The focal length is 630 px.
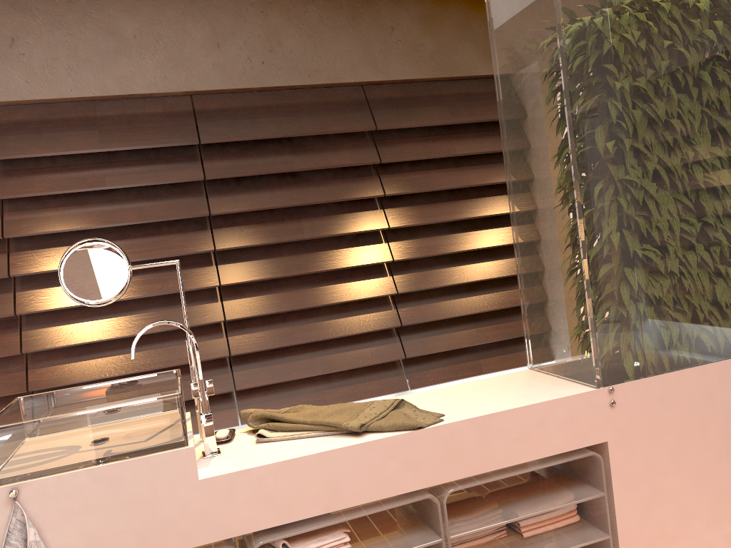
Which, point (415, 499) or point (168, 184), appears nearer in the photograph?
point (415, 499)

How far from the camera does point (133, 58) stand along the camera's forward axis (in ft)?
10.8

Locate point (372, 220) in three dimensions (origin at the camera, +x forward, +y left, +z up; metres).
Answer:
(3.62, -0.04, 0.30)

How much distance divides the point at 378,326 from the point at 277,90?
4.78 feet

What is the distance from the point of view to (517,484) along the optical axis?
1894mm

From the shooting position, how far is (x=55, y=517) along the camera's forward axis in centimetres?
135

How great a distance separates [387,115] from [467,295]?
1.17 meters

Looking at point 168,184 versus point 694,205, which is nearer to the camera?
point 694,205

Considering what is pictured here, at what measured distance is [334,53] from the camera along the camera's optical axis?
142 inches

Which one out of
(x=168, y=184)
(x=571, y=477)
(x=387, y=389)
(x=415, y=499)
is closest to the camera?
(x=415, y=499)

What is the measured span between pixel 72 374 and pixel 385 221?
72.3 inches

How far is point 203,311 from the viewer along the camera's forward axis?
11.0 feet

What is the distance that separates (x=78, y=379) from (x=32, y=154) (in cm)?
113

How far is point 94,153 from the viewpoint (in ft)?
10.7

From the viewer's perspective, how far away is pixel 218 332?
342cm

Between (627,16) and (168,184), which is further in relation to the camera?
(168,184)

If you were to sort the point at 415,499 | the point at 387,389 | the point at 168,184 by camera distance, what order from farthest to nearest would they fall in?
1. the point at 387,389
2. the point at 168,184
3. the point at 415,499

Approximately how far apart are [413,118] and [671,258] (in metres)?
2.15

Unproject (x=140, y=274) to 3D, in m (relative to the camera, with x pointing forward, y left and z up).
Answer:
(3.29, 1.17, 0.00)

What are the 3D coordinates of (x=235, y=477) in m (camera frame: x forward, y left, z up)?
(1.46, 0.30, -0.47)

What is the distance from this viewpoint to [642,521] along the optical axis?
5.89 ft

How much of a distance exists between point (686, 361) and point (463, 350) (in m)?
2.07

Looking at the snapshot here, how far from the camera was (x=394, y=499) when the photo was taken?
1607 millimetres
